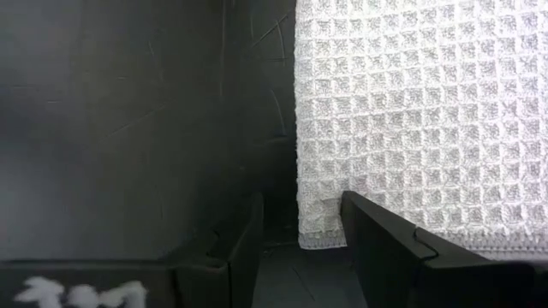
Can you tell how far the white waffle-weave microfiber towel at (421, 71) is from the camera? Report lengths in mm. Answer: I'd say 107 mm.
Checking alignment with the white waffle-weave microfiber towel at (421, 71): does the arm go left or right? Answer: right
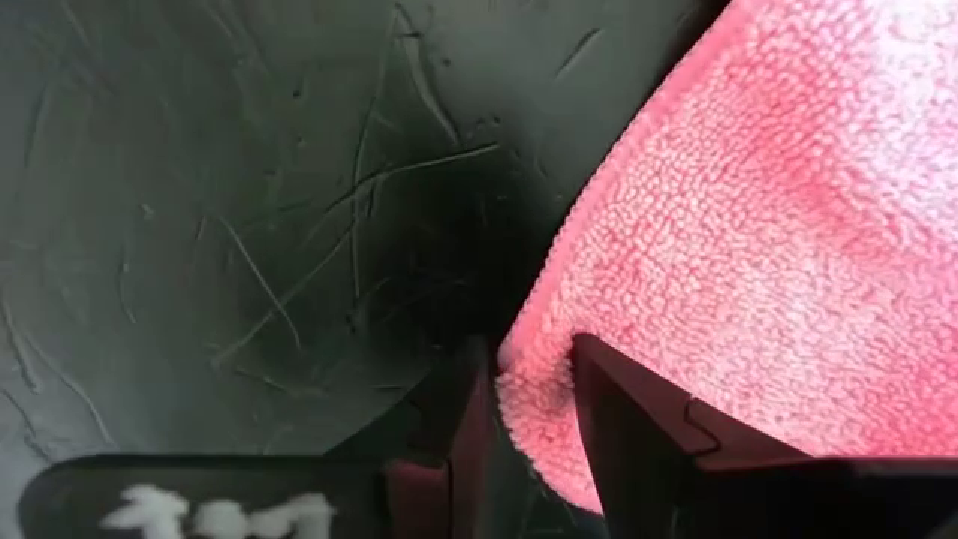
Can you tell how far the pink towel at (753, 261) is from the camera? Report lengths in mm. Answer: I'd say 103 mm.
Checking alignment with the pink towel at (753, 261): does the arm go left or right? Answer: right
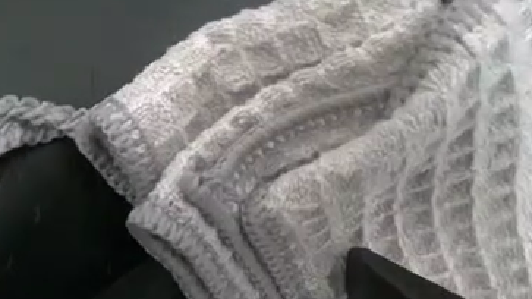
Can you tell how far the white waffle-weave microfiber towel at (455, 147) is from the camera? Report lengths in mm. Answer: I'd say 115 mm.
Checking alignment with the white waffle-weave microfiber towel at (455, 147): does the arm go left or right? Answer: right
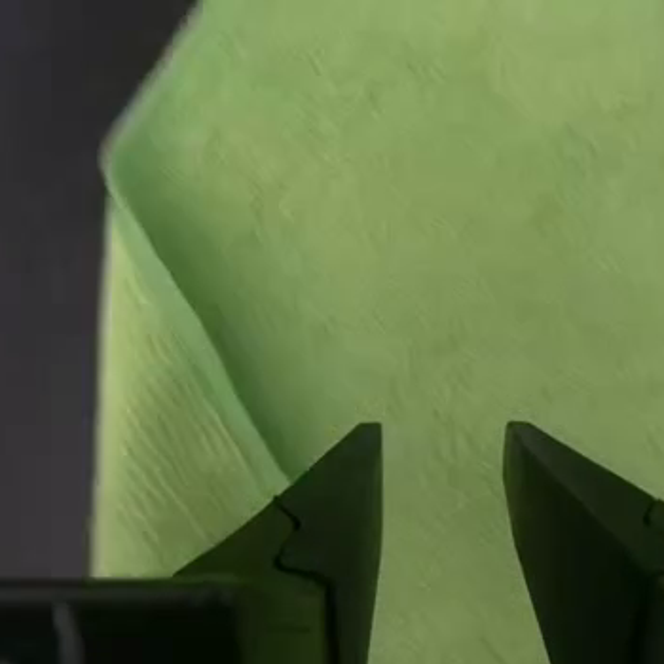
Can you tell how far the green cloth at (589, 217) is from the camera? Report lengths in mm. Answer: I'd say 131 mm.
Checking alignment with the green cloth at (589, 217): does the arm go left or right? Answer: right
